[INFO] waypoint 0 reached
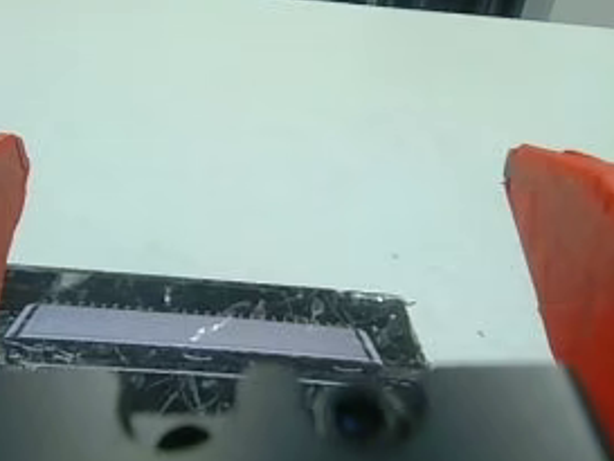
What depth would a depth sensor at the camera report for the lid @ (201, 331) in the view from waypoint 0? 16.4 centimeters
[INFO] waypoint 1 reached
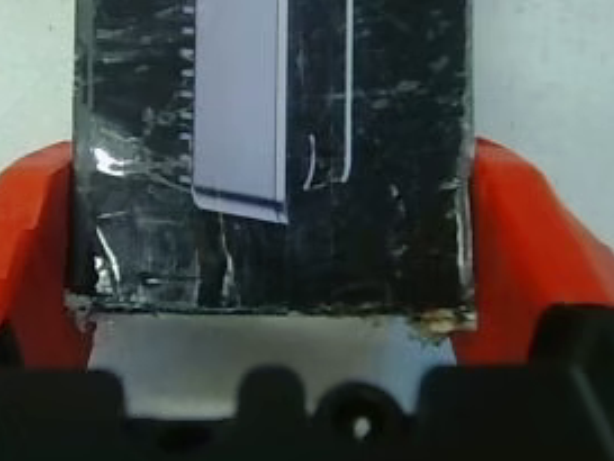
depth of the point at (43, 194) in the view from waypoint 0 25.4 centimeters
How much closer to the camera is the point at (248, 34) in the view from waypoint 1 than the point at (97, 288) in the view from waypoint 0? 6.9 centimeters
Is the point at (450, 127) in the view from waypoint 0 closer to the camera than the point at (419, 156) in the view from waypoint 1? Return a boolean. false
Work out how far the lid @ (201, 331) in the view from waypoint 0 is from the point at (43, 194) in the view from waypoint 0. 12.3 centimeters
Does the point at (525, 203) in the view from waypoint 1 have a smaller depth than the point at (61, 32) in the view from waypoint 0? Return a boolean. true
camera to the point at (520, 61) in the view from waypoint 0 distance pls 49.8 centimeters
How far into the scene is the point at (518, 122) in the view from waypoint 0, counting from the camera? 39.3 centimeters
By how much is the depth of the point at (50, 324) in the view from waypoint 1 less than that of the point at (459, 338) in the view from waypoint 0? 12.8 centimeters
